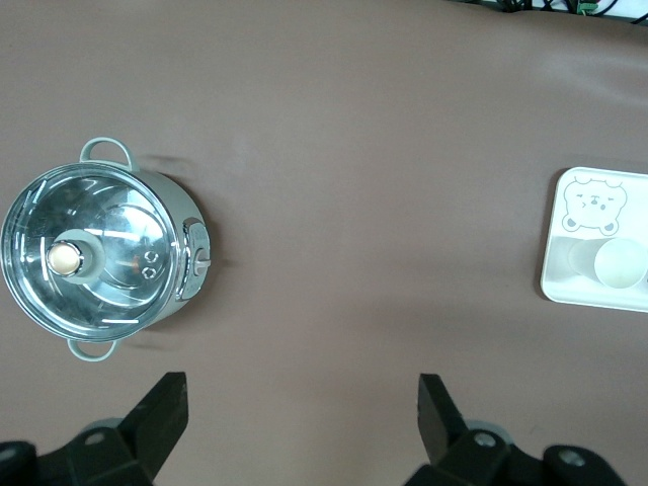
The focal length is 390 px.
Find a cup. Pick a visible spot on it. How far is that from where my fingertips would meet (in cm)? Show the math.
Where the fingertips would meet: at (302, 395), depth: about 16.4 cm
Cup: at (620, 263), depth: about 58.8 cm
Ahead = object depth - fingertip depth = 58.8 - 16.4 = 42.4 cm
Right of the fingertips: about 45.3 cm
Down from the fingertips: about -3.8 cm
Distance = sqrt(ahead^2 + right^2 + down^2) = sqrt(42.4^2 + 45.3^2 + (-3.8)^2) = 62.2 cm
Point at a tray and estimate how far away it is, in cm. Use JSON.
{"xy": [552, 289], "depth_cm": 64.2}
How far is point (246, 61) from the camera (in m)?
0.625
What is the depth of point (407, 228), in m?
0.644
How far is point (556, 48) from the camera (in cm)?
61.7
